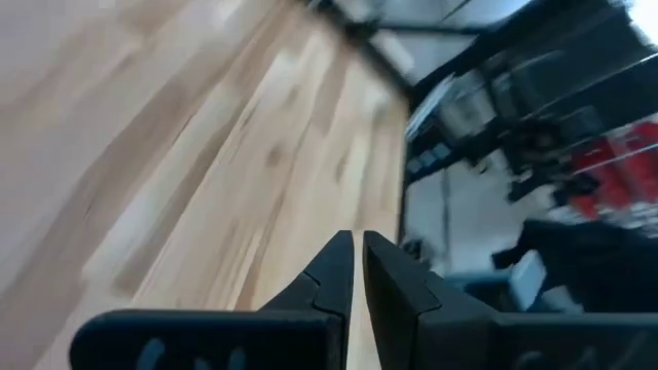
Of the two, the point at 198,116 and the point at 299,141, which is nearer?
the point at 198,116

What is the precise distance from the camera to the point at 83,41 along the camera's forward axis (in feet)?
1.065

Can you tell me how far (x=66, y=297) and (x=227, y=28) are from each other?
0.390 metres

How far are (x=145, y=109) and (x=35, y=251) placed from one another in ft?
0.539

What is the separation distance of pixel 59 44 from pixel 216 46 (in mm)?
178

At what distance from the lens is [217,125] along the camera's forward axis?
39.7 centimetres

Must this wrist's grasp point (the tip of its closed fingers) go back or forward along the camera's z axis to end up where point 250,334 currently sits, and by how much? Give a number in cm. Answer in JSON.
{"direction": "back", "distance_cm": 7.5}

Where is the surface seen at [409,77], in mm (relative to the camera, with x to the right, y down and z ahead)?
(188, -264, 795)

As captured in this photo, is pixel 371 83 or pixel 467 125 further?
pixel 467 125

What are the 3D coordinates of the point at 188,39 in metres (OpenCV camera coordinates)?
(-0.180, -0.188, 0.418)

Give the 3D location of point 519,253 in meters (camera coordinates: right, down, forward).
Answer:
(0.765, 0.264, 1.341)

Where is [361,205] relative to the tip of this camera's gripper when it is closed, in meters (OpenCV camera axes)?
(0.038, 0.008, 0.420)

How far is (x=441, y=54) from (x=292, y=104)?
0.429 metres

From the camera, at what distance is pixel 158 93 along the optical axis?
36.1 cm

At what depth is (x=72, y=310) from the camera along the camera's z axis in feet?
0.799

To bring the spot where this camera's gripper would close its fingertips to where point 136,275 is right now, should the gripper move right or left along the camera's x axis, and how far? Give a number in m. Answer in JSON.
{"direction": "left", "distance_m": 0.175}

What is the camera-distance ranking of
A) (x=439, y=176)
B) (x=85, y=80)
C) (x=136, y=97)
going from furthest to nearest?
(x=439, y=176)
(x=136, y=97)
(x=85, y=80)

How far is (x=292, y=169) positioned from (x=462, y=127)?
606 millimetres

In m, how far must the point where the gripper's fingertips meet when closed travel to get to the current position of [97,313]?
0.249

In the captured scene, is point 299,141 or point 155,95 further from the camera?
point 299,141

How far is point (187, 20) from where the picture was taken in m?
0.429

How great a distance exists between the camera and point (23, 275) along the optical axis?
0.763ft

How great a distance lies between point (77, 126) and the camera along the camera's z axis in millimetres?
292

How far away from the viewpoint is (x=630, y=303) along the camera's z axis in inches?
40.97

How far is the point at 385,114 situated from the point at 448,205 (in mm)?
2365

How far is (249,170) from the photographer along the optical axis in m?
0.405

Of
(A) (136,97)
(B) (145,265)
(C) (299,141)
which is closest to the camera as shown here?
(B) (145,265)
